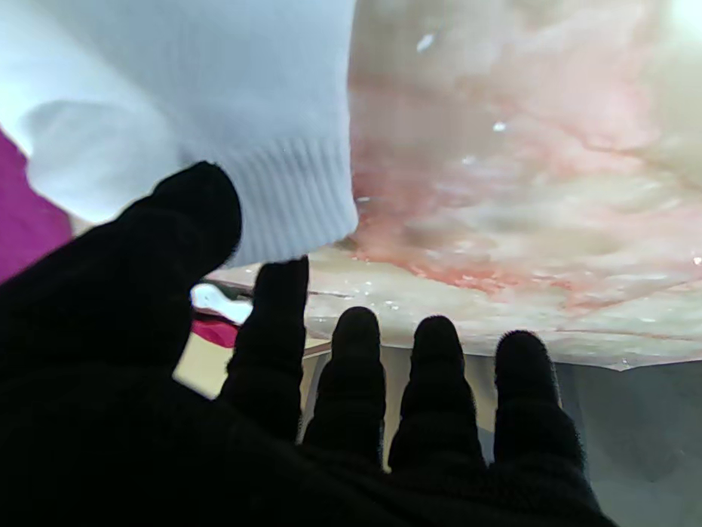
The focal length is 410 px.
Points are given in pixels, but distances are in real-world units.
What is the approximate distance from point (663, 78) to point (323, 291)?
0.681 feet

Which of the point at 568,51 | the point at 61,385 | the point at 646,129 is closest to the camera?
the point at 61,385

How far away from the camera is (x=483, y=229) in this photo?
0.524 feet

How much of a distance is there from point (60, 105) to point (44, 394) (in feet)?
0.274

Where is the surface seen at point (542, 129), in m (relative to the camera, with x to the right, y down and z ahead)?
(0.046, -0.032, 0.102)

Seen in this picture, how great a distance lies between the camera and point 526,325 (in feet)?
1.088

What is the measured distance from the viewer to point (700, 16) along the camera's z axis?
2.88 inches

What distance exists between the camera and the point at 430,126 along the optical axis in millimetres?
104

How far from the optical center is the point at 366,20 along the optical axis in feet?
0.252

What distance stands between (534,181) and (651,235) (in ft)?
0.210

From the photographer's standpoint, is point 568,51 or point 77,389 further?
point 568,51

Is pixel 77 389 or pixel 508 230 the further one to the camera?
pixel 508 230

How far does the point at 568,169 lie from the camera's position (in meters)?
0.117

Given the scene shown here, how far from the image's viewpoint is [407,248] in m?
0.185

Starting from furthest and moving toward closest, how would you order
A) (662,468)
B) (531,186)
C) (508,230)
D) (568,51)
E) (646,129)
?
(662,468), (508,230), (531,186), (646,129), (568,51)

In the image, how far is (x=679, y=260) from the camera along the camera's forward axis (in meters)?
0.175

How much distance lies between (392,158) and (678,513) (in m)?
0.593

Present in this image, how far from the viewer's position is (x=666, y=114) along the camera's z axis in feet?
0.317

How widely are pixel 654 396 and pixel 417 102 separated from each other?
57.4cm

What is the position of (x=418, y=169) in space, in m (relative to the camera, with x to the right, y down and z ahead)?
(0.019, -0.028, 0.122)

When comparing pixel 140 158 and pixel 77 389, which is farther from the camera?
pixel 140 158

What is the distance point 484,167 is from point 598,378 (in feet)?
1.669

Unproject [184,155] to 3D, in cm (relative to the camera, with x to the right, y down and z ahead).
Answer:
(-4.4, -2.9, 10.6)
